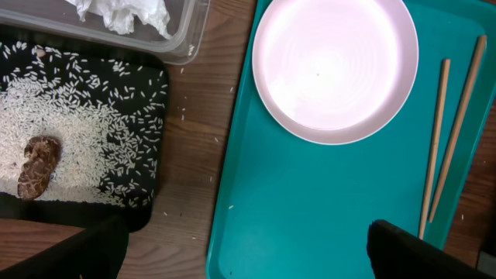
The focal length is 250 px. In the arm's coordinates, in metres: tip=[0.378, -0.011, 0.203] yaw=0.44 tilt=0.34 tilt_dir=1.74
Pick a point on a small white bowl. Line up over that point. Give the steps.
Small white bowl: at (336, 46)
Where the gripper would land: (231, 147)
Error right in the picture ≈ 0.120 m
Error up in the picture ≈ 0.117 m
Picture right, in the arm's axes = (cos(yaw), sin(yaw)) = (cos(0.44), sin(0.44)) = (0.905, 0.426)
Picture up, in the arm's axes = (-sin(yaw), cos(yaw)) = (-0.426, 0.905)
Move = error right × picture right + error up × picture up = 0.120 × (0.905, 0.426) + 0.117 × (-0.426, 0.905) = (0.059, 0.157) m
New position = tip + move = (0.378, -0.011) + (0.059, 0.157) = (0.437, 0.146) m
Distance to move = √(0.059² + 0.157²) = 0.168 m
Lined up before the move (within 0.02 m)? 0.168 ≥ 0.02, so no
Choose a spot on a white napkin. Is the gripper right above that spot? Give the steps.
White napkin: at (119, 18)
Where the gripper would land: (231, 147)
Error right in the picture ≈ -0.110 m
Error up in the picture ≈ 0.130 m
Picture right, in the arm's axes = (cos(yaw), sin(yaw)) = (cos(0.44), sin(0.44)) = (0.905, 0.426)
Picture up, in the arm's axes = (-sin(yaw), cos(yaw)) = (-0.426, 0.905)
Move = error right × picture right + error up × picture up = -0.110 × (0.905, 0.426) + 0.130 × (-0.426, 0.905) = (-0.155, 0.071) m
New position = tip + move = (0.378, -0.011) + (-0.155, 0.071) = (0.223, 0.060) m
Distance to move = √((-0.155)² + 0.071²) = 0.170 m
Lined up (within 0.02 m)? 0.170 ≥ 0.02, so no
